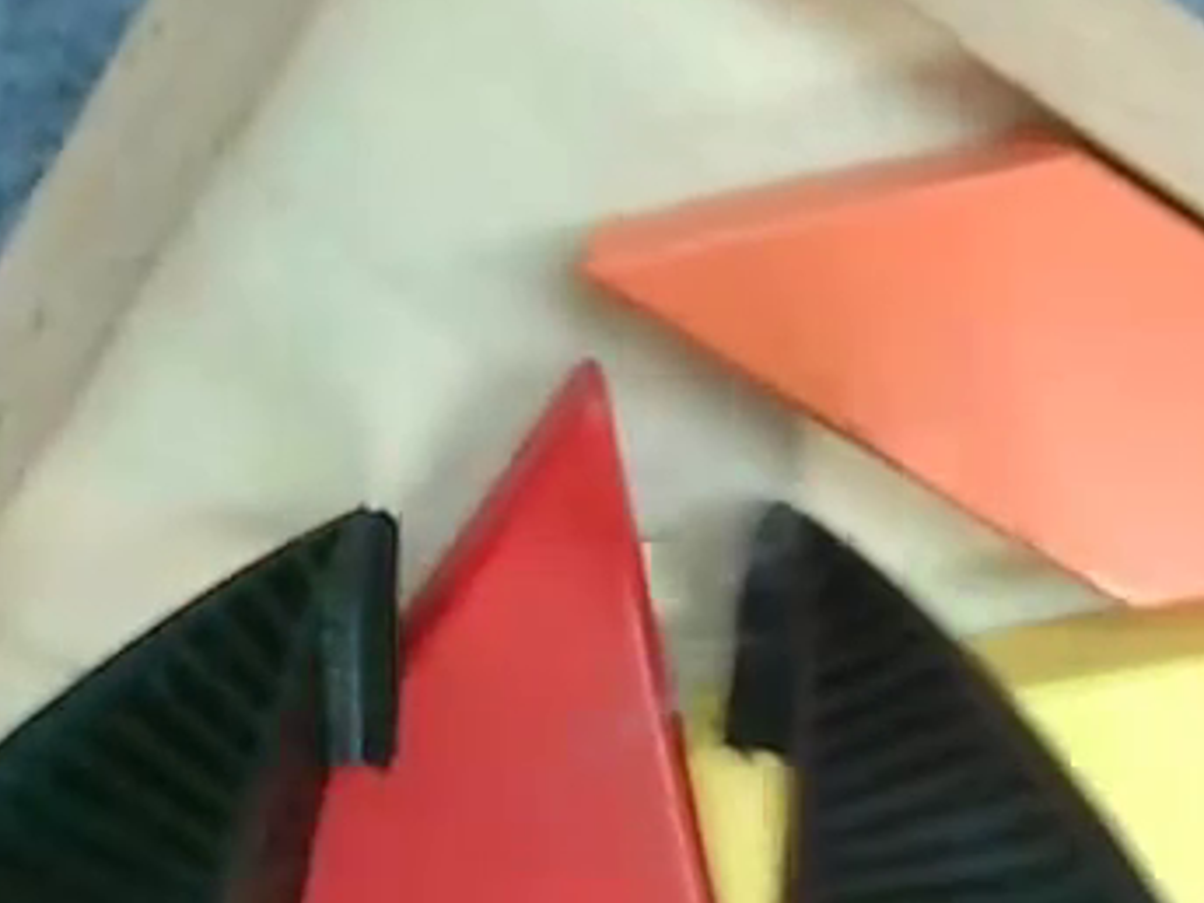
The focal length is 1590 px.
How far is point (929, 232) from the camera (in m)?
0.121
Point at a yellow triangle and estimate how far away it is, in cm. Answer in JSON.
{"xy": [1191, 722], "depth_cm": 13.0}
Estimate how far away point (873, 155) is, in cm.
12.5
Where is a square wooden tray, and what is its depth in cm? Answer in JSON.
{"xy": [134, 239], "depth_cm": 12.7}
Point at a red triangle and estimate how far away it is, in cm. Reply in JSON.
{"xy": [509, 827], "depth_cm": 13.4}
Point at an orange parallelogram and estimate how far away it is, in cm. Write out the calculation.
Position in the image: (1051, 372)
Opposite edges: (993, 527), (1182, 217)
Size in pixels = sqrt((1182 - 993)^2 + (527 - 217)^2) = 363 px
Real size ≈ 2.8 cm
Depth = focal length * real size / size in pixels = 1590 * 2.8 / 363 = 12.3 cm
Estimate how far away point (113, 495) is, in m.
0.137
